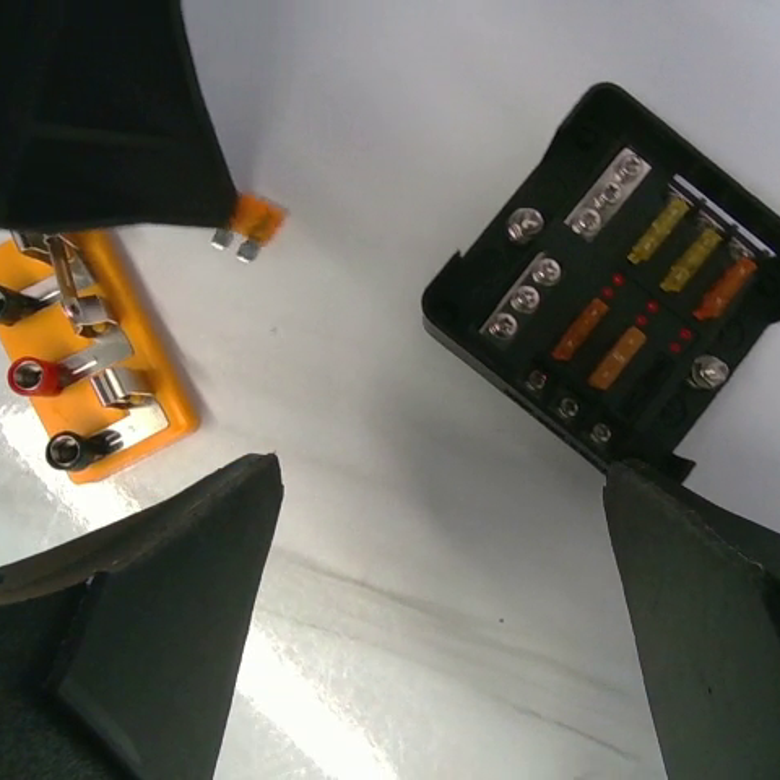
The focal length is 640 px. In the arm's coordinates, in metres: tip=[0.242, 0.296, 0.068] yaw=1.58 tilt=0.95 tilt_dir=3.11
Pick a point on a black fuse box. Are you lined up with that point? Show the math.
Black fuse box: at (624, 280)
Where the gripper would land if lowered straight down: (429, 463)
Offset right in the picture ≈ 0.055 m
Offset up in the picture ≈ 0.052 m
Picture right, in the arm's axes = (cos(yaw), sin(yaw)) = (cos(1.58), sin(1.58)) = (-0.009, 1.000)
Picture up, in the arm's axes = (-sin(yaw), cos(yaw)) = (-1.000, -0.009)
Move = offset right × picture right + offset up × picture up = 0.055 × (-0.009, 1.000) + 0.052 × (-1.000, -0.009) = (-0.052, 0.055) m
New position = tip + move = (0.242, 0.296) + (-0.052, 0.055) = (0.190, 0.351) m
Length of the move = √((-0.052)² + 0.055²) = 0.076 m
Lined up (within 0.02 m)? 0.076 ≥ 0.02, so no
